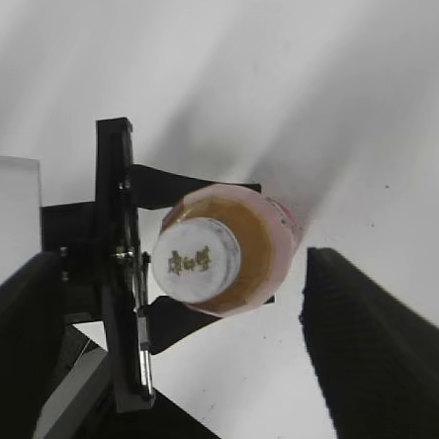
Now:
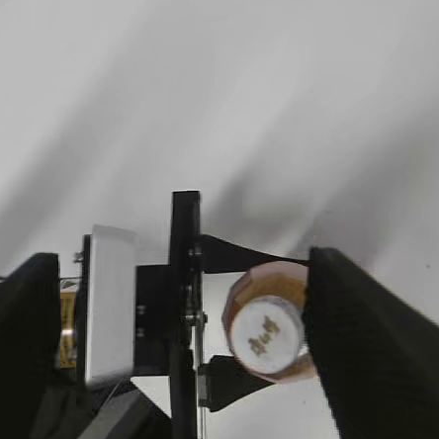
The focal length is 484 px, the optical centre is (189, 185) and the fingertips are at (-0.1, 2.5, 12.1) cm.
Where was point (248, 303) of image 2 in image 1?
[173, 225]
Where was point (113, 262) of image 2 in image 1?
[9, 193]
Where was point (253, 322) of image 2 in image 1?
[179, 245]
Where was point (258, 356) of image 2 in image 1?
[184, 280]
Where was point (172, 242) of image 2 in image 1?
[98, 176]
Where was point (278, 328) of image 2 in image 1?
[208, 251]
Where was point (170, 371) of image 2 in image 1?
[103, 315]
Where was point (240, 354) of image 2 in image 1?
[166, 283]
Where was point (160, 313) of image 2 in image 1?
[87, 254]
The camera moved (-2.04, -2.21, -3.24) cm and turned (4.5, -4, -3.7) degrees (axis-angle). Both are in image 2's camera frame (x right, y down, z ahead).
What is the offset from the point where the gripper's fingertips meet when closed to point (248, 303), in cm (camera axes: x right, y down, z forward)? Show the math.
Same point in image 1: (173, 225)
Lens distortion: small
Corrected for the turn = (173, 225) rotated by (-4.5, 4, 3.7) degrees = (203, 264)
Shift in x = 203 - 248 = -45 px
Pixels from centre = 203 - 189 = 14 px
Depth = (focal length × move right - pixels from centre × move ahead) / shift = (484 × (-2.04) - 14 × (-3.24)) / (-45) = (-987.36 - (-45.36)) / (-45) = -942 / (-45) = 20.9 cm
Right of the camera = (x - centre x) × depth / focal length = (248 - 189) × 20.9 / 484 = 2.5 cm
Down from the camera = (y - centre y) × depth / focal length = (303 - 185) × 20.9 / 484 = 5.1 cm
Offset = (right, down, depth) - fingertips = (2.5, 5.1, 20.9) - (-0.1, 2.5, 12.1) = (2.6, 2.6, 8.8) cm
If I closed now, would that point be between the fingertips? no
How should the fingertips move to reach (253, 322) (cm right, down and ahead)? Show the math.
Same point in image 1: (179, 245)
Lens distortion: small
Corrected for the turn = (179, 245) rotated by (-4.5, 4, 3.7) degrees = (208, 284)
Shift in x = 208 - 253 = -45 px
Pixels from centre = 208 - 189 = 19 px
Depth = (focal length × move right - pixels from centre × move ahead) / shift = (484 × (-2.04) - 19 × (-3.24)) / (-45) = (-987.36 - (-61.56)) / (-45) = -925.8 / (-45) = 20.6 cm
Right of the camera = (x - centre x) × depth / focal length = (253 - 189) × 20.6 / 484 = 2.7 cm
Down from the camera = (y - centre y) × depth / focal length = (322 - 185) × 20.6 / 484 = 5.8 cm
Offset = (right, down, depth) - fingertips = (2.7, 5.8, 20.6) - (-0.1, 2.5, 12.1) = (2.8, 3.3, 8.5) cm
If I closed now, would that point be between the fingertips? no
